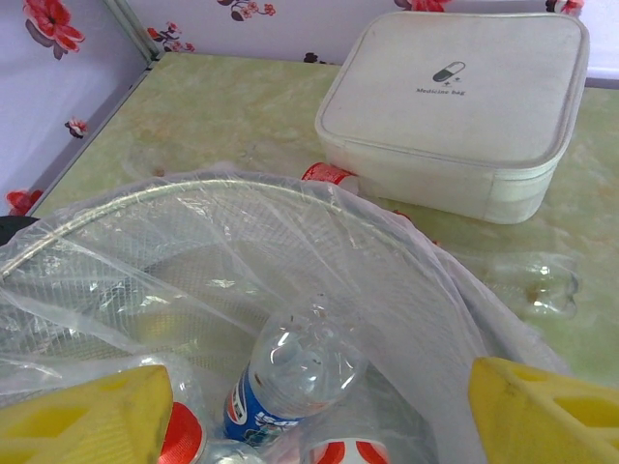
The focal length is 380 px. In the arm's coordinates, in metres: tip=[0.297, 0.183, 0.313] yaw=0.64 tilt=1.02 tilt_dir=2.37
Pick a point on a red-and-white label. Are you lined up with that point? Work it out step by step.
Red-and-white label: at (349, 449)
Where the gripper would land if lowered straight down: (405, 444)
Gap right in the image ≈ -0.029 m
Gap up in the image ≈ -0.007 m
Image right, in the arm's axes = (cos(yaw), sin(yaw)) = (cos(0.64), sin(0.64)) = (0.802, 0.597)
Image up, in the arm's axes = (-sin(yaw), cos(yaw)) = (-0.597, 0.802)
Move = gap right × image right + gap up × image up = -0.029 × (0.802, 0.597) + (-0.007) × (-0.597, 0.802) = (-0.019, -0.023) m
Target = tip + move = (0.297, 0.183) + (-0.019, -0.023) = (0.278, 0.160) m
Length of the move = √((-0.019)² + (-0.023)²) = 0.030 m
Lined up (within 0.02 m)? 0.030 ≥ 0.02, so no
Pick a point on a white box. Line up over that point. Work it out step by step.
White box: at (450, 110)
Where the gripper would land if lowered straight down: (405, 444)
Gap right in the image ≈ 0.097 m
Gap up in the image ≈ 0.294 m
Image right, in the arm's axes = (cos(yaw), sin(yaw)) = (cos(0.64), sin(0.64)) = (0.802, 0.597)
Image up, in the arm's axes = (-sin(yaw), cos(yaw)) = (-0.597, 0.802)
Move = gap right × image right + gap up × image up = 0.097 × (0.802, 0.597) + 0.294 × (-0.597, 0.802) = (-0.098, 0.294) m
Target = tip + move = (0.297, 0.183) + (-0.098, 0.294) = (0.199, 0.477) m
Length of the move = √((-0.098)² + 0.294²) = 0.310 m
Lined up before moving (within 0.02 m)? 0.310 ≥ 0.02, so no
